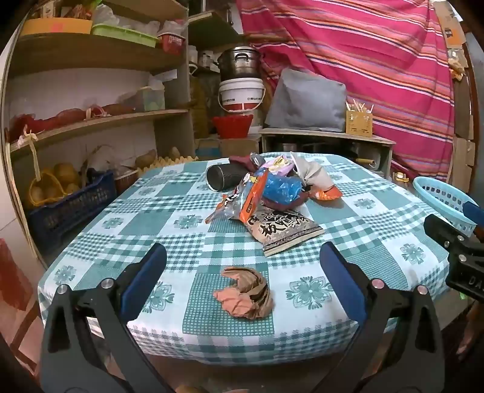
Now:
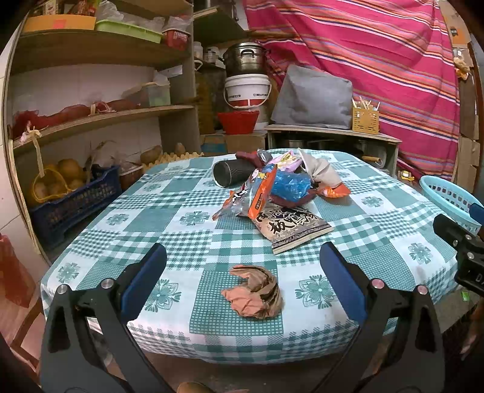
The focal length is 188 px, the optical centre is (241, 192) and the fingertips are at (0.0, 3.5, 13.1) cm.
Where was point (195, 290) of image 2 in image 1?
[188, 291]
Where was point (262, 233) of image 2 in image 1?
[254, 236]
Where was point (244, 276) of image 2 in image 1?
[235, 278]
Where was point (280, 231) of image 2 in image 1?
[271, 234]
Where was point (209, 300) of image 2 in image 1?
[202, 301]
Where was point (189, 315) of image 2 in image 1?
[182, 315]
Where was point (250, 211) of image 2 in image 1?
[241, 214]
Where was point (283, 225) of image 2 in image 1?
[274, 228]
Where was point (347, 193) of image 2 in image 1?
[339, 196]
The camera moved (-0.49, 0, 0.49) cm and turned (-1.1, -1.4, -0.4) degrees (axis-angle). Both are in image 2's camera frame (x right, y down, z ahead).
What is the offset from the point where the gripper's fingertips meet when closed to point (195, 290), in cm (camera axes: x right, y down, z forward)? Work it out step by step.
Same point in image 1: (188, 291)
Lens distortion: too large to triangulate
Depth ≈ 16.4 cm
Right of the camera ≈ -4.6 cm
Down from the camera ≈ 9.7 cm
From the fingertips = (right, down, depth) - fingertips = (-4.6, 9.7, 16.4) - (0.0, 3.5, 13.1) = (-4.6, 6.2, 3.3) cm
Between the fingers? no
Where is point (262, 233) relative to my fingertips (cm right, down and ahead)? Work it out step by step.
Same point in image 1: (254, 236)
Lens distortion: small
Without the rotation = (254, 236) rotated by (1.1, 1.4, 0.4) degrees = (258, 232)
Parallax in x = 258 - 262 = -4 px, too small to triangulate
Depth ≈ 23.5 cm
Right of the camera = (x - centre x) * depth / focal length = (262 - 241) * 23.5 / 188 = 2.6 cm
Down from the camera = (y - centre y) * depth / focal length = (233 - 192) * 23.5 / 188 = 5.1 cm
From the fingertips = (right, down, depth) - fingertips = (2.6, 5.1, 23.5) - (0.0, 3.5, 13.1) = (2.6, 1.6, 10.4) cm
Between the fingers? no
